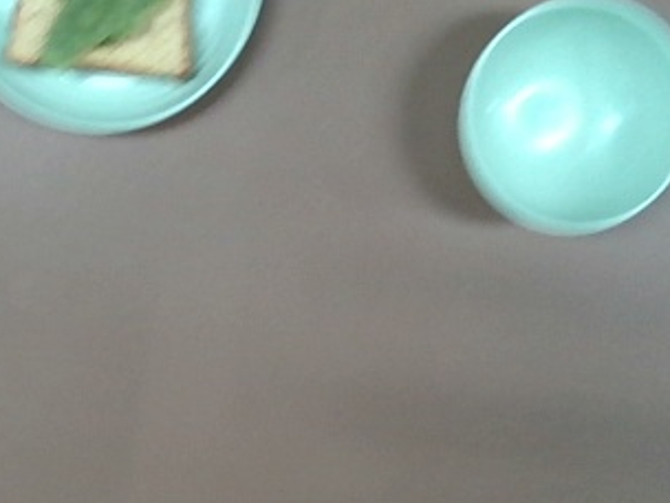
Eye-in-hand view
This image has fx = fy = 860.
> The spot at pixel (x=274, y=393) is how far from the camera?
Approx. 57.3 cm.
> From this vantage point, how far off is the spot at pixel (x=439, y=389)?
Approx. 58.4 cm.
> depth from camera for the spot at pixel (x=42, y=378)
Approx. 55.8 cm.
> Distance, the spot at pixel (x=439, y=389) to the spot at pixel (x=274, y=393)?
Approx. 11.1 cm.
> camera to the spot at pixel (x=161, y=446) distance pls
Approx. 57.0 cm.
> Depth estimate for the spot at pixel (x=404, y=296), please.
Approx. 57.6 cm.
> How far do you reckon the spot at pixel (x=331, y=201) is from the spot at pixel (x=42, y=378)?
Approx. 22.7 cm.
